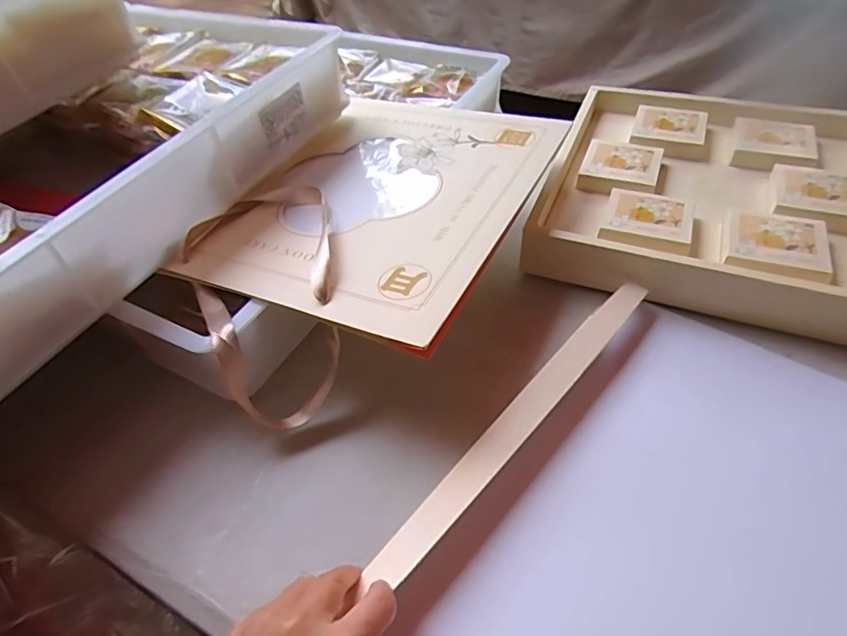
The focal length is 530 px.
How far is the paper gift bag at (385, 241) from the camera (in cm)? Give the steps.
Edge pixels: (165, 269), (567, 124)
True size ≈ 42.9 cm
Size in the image = sqrt((567 - 165)^2 + (269 - 124)^2) = 427 px
Depth = focal length * true size / size in the image = 530 * 42.9 / 427 = 53.2 cm
